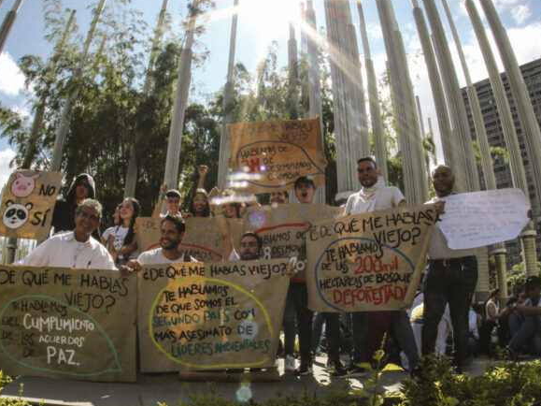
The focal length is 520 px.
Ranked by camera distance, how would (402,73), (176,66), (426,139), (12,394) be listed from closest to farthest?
(12,394)
(402,73)
(176,66)
(426,139)

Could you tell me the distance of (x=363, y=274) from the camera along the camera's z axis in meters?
5.24

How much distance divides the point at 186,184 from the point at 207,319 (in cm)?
2286

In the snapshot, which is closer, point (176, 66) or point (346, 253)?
point (346, 253)

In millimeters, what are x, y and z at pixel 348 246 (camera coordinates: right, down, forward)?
(804, 457, 5393)

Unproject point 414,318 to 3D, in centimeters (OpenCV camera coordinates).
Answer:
(201, 162, 720)

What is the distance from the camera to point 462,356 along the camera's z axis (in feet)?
17.9

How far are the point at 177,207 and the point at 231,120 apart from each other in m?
17.8

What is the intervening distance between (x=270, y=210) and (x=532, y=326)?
464 cm

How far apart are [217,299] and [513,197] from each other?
309cm

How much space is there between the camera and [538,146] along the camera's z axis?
771 inches

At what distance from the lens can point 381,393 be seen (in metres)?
3.92

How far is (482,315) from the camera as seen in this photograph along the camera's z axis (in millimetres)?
12086

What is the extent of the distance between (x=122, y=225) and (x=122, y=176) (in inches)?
641

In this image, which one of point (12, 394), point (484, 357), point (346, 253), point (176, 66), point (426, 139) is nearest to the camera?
point (12, 394)

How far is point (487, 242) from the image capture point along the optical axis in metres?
4.88

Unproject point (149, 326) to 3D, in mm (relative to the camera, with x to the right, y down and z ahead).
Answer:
(-1146, 1179, 4830)

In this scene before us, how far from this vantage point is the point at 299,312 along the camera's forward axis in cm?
564

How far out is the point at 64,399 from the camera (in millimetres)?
3826

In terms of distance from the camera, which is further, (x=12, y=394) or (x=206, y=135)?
(x=206, y=135)

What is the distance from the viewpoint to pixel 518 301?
8.47 m

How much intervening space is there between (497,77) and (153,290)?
2054 centimetres

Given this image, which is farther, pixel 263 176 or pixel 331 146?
pixel 331 146
